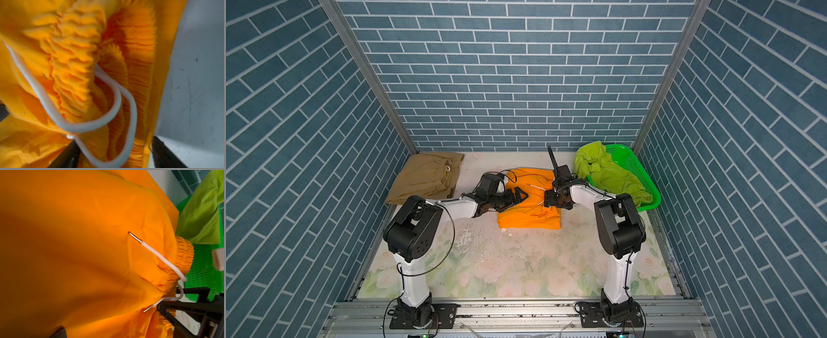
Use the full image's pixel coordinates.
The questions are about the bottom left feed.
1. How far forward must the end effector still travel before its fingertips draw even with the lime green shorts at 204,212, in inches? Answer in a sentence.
Looking down the gripper's axis, the fingertips are behind the lime green shorts at 204,212 by 8.4 in.
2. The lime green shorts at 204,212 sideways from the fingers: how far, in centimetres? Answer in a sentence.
Measured sideways from the fingers, the position of the lime green shorts at 204,212 is 19.8 cm right.
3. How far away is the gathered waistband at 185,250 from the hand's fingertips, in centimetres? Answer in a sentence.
The distance separating the gathered waistband at 185,250 from the fingertips is 15.7 cm.
